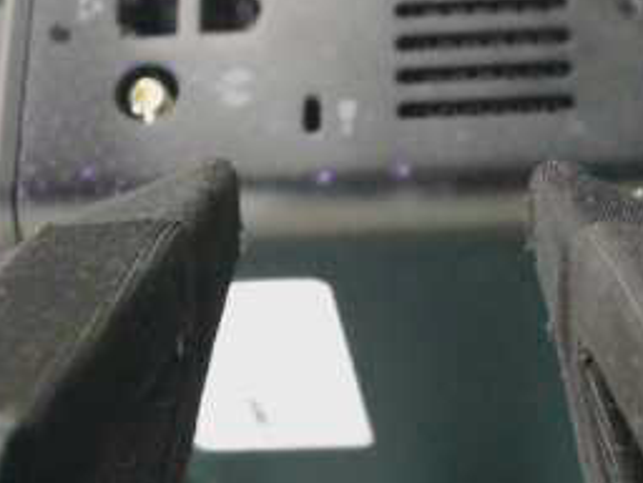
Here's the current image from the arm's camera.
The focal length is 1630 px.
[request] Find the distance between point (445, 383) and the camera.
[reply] Roughly 33.4 centimetres
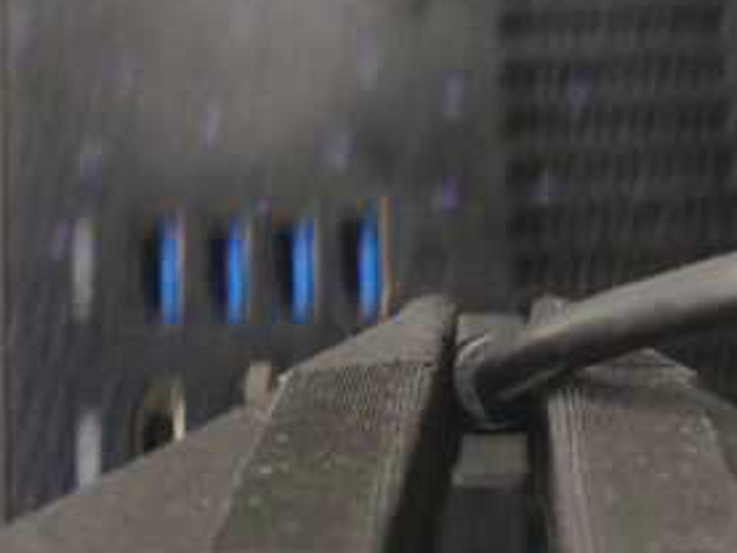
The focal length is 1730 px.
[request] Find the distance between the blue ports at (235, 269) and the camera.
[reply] Roughly 21.4 centimetres
